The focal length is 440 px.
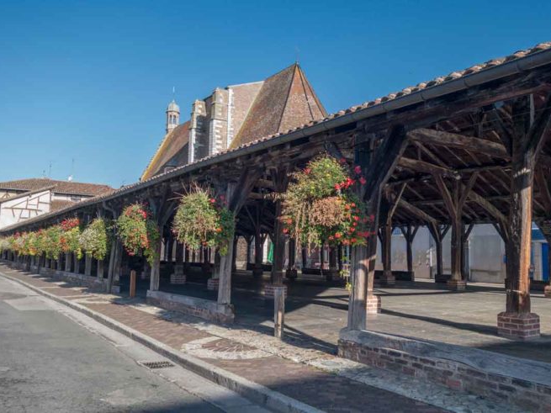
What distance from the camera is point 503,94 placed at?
4.85 metres

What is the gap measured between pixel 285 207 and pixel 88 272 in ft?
50.2

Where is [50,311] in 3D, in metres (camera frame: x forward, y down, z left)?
(11.59, 2.73, 5.83)

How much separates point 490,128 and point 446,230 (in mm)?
13190

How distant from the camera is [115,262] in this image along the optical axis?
15.4 metres

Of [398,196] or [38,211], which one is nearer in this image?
[398,196]

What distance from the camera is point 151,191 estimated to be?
1265cm

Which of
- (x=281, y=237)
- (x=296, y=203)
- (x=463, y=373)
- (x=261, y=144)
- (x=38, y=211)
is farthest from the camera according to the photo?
(x=38, y=211)

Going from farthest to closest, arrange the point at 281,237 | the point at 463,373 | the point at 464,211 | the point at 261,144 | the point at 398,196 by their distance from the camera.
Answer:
the point at 464,211 > the point at 398,196 > the point at 281,237 > the point at 261,144 > the point at 463,373

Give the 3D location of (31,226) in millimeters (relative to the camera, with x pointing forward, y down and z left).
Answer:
(28870, 1304, 15777)

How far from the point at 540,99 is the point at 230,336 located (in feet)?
20.8

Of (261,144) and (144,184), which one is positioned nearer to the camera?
(261,144)

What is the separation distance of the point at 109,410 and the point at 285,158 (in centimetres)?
491

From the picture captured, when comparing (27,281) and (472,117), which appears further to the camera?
(27,281)

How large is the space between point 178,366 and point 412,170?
8.57 m

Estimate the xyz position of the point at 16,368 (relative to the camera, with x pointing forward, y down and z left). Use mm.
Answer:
(5804, 2110, 3367)

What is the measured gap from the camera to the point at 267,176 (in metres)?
13.5

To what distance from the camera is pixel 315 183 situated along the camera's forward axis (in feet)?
19.4

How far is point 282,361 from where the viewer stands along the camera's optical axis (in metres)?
6.18

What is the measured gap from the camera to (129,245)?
11.9 meters

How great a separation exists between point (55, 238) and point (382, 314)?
15.5 m

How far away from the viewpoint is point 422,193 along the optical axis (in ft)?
57.5

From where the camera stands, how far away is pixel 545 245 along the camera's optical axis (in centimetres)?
2447
